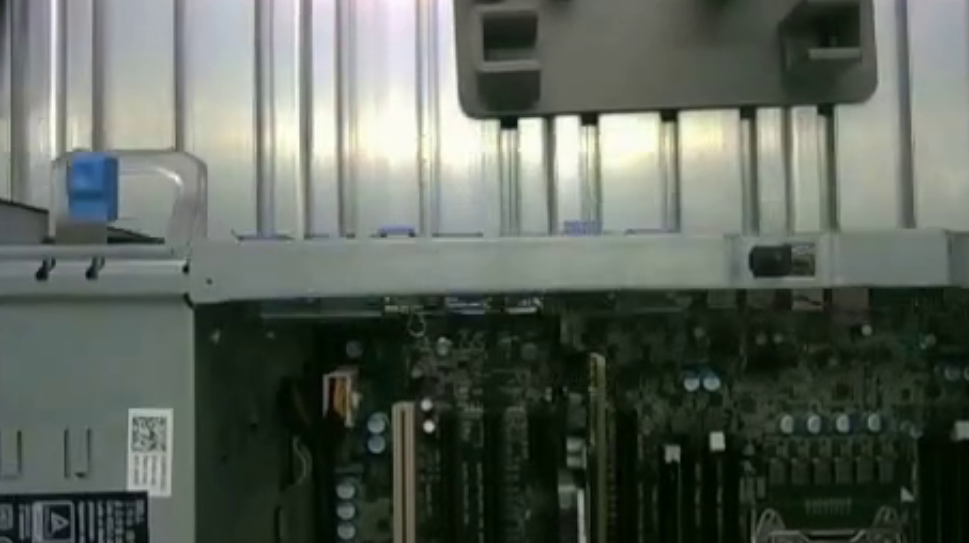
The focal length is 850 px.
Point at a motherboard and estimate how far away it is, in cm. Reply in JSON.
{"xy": [696, 450], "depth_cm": 39.4}
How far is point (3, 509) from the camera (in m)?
0.243
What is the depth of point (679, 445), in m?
0.380
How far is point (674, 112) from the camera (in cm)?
42.2
